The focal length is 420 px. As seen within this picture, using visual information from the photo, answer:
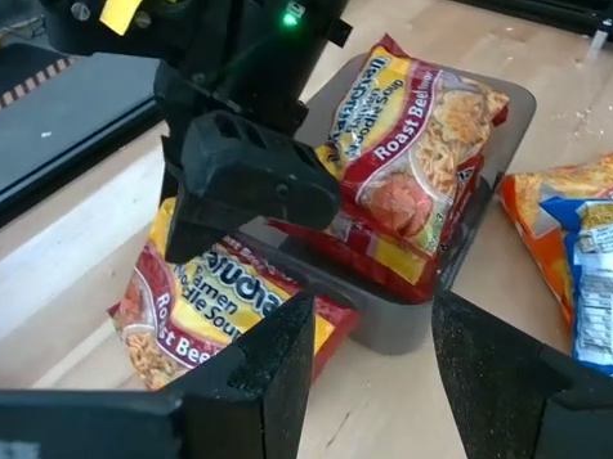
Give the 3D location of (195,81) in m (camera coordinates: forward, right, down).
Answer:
(0.184, -0.048, -0.064)

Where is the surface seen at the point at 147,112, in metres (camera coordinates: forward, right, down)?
(0.419, -0.155, -0.115)

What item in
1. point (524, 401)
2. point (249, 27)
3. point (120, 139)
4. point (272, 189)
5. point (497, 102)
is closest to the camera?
point (524, 401)

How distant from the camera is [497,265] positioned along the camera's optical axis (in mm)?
287

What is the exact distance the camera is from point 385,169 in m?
0.241

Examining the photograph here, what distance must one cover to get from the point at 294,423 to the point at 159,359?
182mm

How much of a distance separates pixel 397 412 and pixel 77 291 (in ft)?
0.783

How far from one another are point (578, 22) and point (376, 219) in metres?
0.415

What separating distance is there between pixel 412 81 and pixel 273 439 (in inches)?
10.04

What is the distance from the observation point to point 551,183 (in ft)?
0.926

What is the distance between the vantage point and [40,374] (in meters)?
0.274

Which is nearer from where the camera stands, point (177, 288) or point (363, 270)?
point (177, 288)

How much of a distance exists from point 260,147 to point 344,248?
0.125m

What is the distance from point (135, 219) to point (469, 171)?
0.261 metres

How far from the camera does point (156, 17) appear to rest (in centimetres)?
16.5

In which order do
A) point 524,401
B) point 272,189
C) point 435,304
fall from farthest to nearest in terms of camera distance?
point 272,189, point 435,304, point 524,401

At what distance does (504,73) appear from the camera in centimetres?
42.9

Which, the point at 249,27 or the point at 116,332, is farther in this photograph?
the point at 116,332

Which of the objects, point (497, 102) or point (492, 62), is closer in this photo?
point (497, 102)

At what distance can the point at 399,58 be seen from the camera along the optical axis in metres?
0.290

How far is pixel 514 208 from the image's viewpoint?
0.954 feet

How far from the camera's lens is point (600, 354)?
0.711ft

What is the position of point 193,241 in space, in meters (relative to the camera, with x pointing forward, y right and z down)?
(0.219, -0.058, 0.006)
